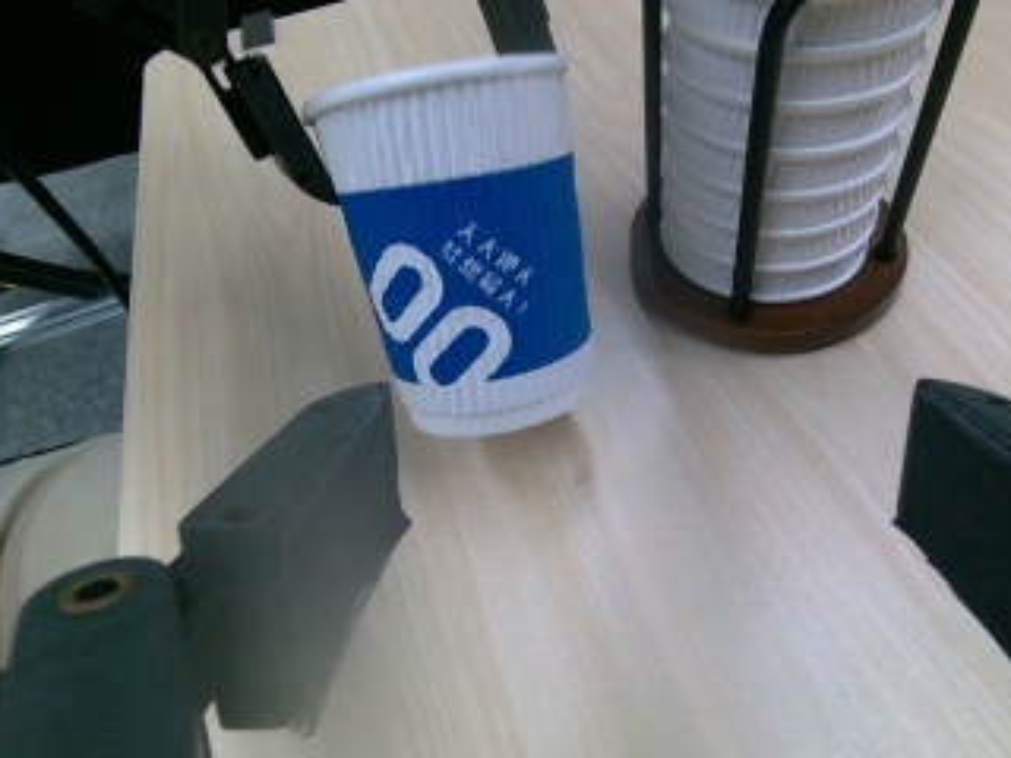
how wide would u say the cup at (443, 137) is Approximately 5.6 centimeters.
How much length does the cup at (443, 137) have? Approximately 8.9 centimeters.
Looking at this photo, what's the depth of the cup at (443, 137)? Approximately 15.0 centimeters.
